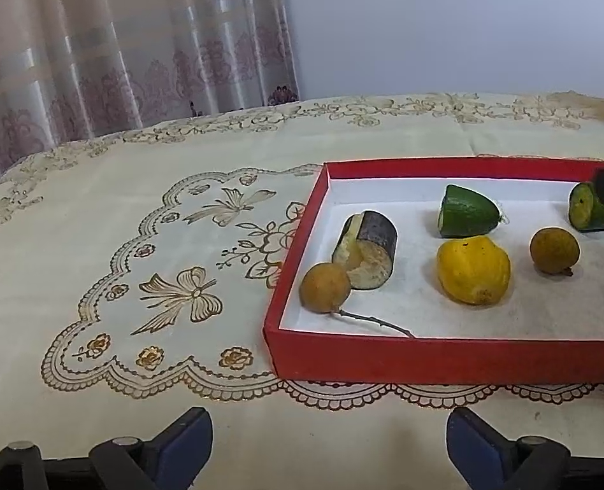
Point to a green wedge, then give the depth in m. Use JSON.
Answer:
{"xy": [469, 212], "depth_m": 0.291}

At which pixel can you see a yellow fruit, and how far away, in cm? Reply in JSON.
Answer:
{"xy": [473, 271], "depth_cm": 24.2}

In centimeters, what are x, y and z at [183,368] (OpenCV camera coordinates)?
(-6.4, 6.5, 24.4)

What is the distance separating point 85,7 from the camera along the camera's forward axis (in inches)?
33.33

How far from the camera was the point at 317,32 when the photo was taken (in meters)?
1.262

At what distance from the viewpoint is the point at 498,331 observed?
230 millimetres

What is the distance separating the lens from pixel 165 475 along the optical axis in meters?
0.096

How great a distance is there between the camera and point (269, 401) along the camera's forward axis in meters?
0.217

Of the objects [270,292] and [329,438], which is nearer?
[329,438]

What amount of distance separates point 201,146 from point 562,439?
19.15 inches

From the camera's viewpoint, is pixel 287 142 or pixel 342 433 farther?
pixel 287 142

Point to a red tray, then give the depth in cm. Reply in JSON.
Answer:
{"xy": [526, 359], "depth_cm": 18.7}

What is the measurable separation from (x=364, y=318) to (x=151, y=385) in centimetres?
11.7

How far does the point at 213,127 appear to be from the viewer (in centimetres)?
60.9

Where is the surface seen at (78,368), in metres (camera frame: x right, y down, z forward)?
(-0.135, 0.070, 0.256)

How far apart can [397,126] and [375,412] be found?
1.246 ft

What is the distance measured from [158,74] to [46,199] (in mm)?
599

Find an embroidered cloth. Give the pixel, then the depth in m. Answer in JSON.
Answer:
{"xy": [144, 260], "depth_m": 0.350}

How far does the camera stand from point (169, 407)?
22.2 centimetres

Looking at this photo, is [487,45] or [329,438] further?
[487,45]

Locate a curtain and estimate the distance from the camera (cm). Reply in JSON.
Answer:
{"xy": [16, 6], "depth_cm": 70.5}

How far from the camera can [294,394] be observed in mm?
219
